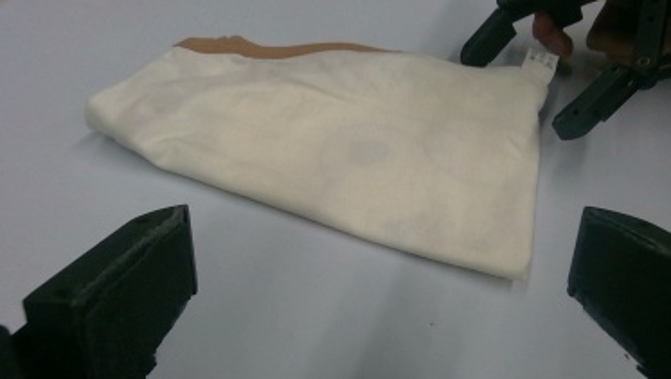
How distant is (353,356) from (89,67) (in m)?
0.25

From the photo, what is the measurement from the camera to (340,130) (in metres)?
0.22

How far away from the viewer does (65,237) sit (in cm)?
17.9

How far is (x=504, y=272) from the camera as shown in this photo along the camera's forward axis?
0.17 meters

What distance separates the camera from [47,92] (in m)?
0.24

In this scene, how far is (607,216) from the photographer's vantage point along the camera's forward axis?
0.251ft

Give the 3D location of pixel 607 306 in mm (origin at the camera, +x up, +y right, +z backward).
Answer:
(-23, 54, -76)

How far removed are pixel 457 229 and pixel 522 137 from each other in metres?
0.07

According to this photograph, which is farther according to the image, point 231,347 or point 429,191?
point 429,191

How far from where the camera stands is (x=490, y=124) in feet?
0.73

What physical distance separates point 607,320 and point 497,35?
0.733ft

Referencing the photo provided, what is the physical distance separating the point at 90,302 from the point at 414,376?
0.13 meters

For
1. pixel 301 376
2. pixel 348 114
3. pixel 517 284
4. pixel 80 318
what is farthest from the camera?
pixel 348 114

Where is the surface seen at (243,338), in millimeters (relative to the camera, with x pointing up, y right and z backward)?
(-59, -36, -154)

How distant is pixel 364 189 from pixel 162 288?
5.25 inches

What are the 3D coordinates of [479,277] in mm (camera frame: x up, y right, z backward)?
(-40, 66, -176)

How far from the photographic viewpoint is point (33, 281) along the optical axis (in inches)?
6.53

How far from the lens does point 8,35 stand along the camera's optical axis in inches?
11.01

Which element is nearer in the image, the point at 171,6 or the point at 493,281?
the point at 493,281

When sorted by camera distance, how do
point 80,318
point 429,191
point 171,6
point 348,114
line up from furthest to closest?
1. point 171,6
2. point 348,114
3. point 429,191
4. point 80,318

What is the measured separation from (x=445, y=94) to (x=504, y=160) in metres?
0.06

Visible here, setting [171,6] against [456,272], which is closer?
[456,272]

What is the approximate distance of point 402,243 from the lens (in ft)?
0.59
